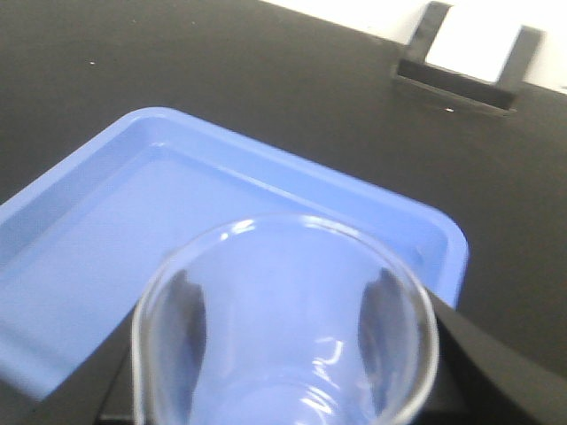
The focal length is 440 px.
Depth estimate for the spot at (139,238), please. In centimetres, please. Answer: 34.8cm
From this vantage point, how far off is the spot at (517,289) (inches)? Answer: 13.8in
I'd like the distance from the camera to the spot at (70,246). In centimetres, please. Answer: 33.7cm
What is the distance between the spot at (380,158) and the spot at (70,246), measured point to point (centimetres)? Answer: 29.6cm
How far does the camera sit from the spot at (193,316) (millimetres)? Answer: 106mm
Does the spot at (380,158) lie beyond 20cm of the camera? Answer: yes
